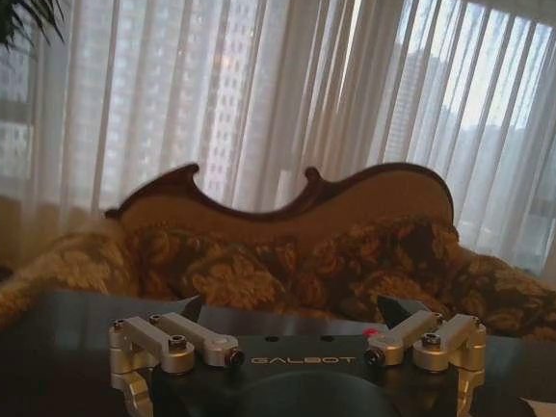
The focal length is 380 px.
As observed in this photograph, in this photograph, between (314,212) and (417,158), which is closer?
(314,212)

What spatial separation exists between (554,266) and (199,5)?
251.5cm

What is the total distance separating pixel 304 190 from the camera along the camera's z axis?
1810 mm

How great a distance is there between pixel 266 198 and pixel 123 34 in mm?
1220

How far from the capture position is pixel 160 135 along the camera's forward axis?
2.191 metres

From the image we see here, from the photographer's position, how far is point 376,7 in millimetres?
2326

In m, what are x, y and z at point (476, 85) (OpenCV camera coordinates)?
(1.312, -0.816, 2.529)

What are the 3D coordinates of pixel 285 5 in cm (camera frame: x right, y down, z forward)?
(4.4, -117.1, 219.3)

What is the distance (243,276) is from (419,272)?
77.8cm

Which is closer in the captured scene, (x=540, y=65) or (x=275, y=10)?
(x=275, y=10)

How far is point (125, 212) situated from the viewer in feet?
5.354

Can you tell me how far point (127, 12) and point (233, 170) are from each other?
1031mm

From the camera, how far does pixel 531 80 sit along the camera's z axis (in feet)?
8.499

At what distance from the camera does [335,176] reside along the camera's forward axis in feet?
8.028

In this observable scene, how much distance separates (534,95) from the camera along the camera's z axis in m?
2.615

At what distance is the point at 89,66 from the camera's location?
2054 mm

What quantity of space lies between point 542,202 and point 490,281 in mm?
1702

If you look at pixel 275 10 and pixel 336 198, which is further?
pixel 275 10

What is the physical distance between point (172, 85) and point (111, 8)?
19.45 inches

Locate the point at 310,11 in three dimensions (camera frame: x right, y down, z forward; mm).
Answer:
(191, -1156, 2231)

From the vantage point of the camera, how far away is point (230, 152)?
2291mm

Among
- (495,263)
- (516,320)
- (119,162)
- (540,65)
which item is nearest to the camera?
(516,320)

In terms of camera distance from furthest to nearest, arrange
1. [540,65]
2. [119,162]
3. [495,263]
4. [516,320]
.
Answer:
[540,65]
[119,162]
[495,263]
[516,320]
